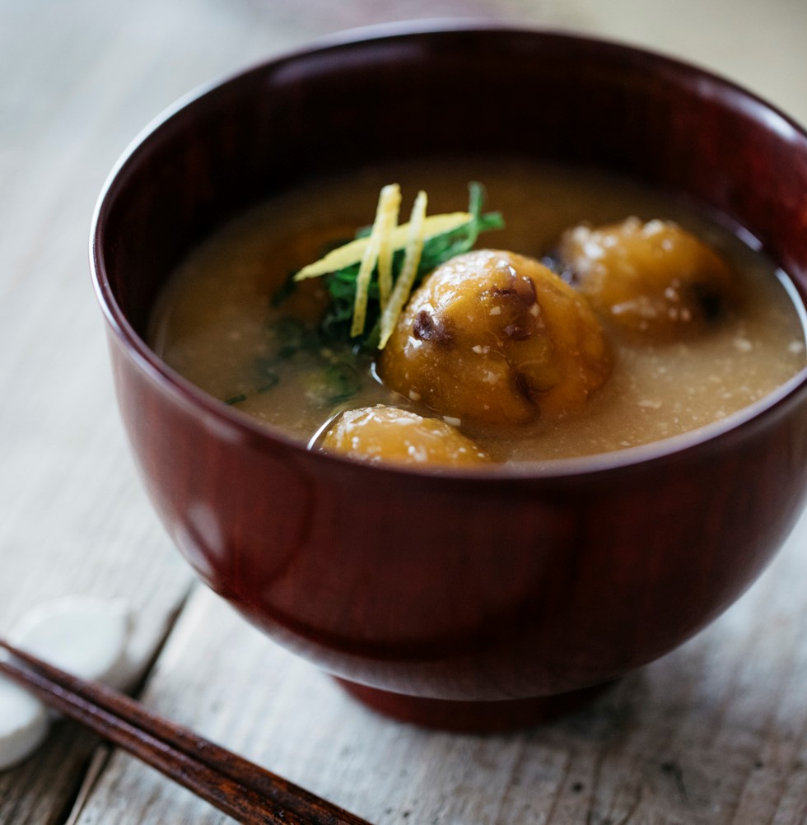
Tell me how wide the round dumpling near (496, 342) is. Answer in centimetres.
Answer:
3.5 centimetres
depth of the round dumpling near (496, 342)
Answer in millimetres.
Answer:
276 millimetres
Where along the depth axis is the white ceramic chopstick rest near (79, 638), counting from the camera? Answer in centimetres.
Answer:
30.1 centimetres
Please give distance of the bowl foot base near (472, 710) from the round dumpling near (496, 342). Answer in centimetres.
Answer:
6.1 centimetres
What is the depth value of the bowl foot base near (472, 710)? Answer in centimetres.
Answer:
28.8 centimetres
